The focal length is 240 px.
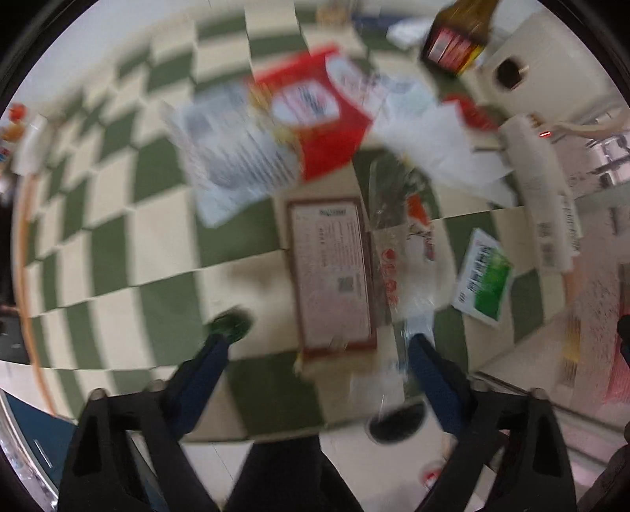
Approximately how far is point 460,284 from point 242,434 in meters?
0.256

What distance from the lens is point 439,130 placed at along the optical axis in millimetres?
219

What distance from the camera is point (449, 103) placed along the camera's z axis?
0.230 meters

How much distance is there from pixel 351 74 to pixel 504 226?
25.5cm

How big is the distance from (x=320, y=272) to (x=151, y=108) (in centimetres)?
29.3

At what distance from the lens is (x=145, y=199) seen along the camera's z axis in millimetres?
189

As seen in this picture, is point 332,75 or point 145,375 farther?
point 332,75

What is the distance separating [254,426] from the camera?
0.603 feet

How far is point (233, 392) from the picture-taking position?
18.5cm

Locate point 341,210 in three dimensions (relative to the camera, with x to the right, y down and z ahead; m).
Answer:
(0.020, -0.047, 0.201)

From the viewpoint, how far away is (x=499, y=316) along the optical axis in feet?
0.655

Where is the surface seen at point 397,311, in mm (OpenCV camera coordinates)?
(68, 39, 197)

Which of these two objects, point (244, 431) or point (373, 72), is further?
point (373, 72)

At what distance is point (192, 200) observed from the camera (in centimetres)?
19.3

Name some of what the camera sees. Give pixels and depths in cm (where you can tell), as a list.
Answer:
- red packet [315, 130]: 20.9 cm
- green-and-cream checked tablecloth [118, 252]: 18.3 cm
- clear wrapper [398, 252]
- brown-edged printed card [333, 276]: 19.1 cm
- printed leaflet [236, 166]: 19.8 cm

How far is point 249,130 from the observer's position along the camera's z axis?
0.203 meters

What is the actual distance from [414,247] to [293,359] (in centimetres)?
14.4
